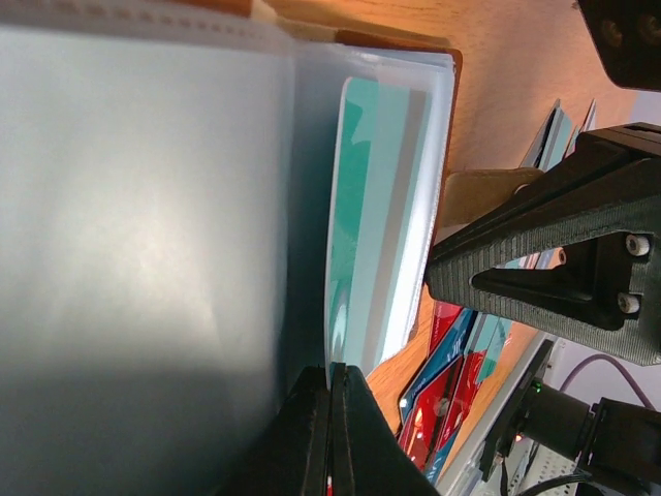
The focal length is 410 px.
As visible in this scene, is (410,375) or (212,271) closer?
(212,271)

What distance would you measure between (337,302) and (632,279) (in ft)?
0.313

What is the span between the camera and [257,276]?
86 mm

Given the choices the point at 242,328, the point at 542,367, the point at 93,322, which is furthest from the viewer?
the point at 542,367

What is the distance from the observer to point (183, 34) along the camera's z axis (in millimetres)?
61

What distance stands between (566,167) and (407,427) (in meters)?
0.134

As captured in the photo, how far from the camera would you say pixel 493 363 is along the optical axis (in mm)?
304

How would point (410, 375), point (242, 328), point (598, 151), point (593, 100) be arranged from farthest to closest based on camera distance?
1. point (593, 100)
2. point (410, 375)
3. point (598, 151)
4. point (242, 328)

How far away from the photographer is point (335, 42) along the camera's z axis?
85 mm

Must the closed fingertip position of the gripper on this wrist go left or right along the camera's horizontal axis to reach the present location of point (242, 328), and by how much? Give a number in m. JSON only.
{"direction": "left", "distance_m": 0.019}

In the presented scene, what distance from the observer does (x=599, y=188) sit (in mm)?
124

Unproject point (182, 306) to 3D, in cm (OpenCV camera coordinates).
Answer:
(-2.7, 1.1, 7.4)

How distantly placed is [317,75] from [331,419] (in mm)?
67

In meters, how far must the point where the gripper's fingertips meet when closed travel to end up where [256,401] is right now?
0.019

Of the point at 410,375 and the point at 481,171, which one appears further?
the point at 410,375

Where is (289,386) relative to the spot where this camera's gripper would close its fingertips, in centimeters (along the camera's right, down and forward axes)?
(-1.1, 0.4, 1.2)

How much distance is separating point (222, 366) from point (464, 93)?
11.7 centimetres

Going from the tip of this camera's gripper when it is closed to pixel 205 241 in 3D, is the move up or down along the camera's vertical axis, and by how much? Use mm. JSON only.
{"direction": "up", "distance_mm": 34}

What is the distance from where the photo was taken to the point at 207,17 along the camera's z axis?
0.063 metres

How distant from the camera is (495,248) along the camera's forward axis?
13.2cm

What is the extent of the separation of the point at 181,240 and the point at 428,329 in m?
0.137

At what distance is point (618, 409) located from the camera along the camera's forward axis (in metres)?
0.404

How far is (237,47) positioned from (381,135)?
41 millimetres

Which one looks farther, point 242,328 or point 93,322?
point 242,328

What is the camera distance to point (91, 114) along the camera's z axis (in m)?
0.055

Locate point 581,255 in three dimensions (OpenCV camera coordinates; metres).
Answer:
(0.095, 0.004, 0.150)

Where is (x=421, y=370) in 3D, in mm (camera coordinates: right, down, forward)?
(44, 58, 186)
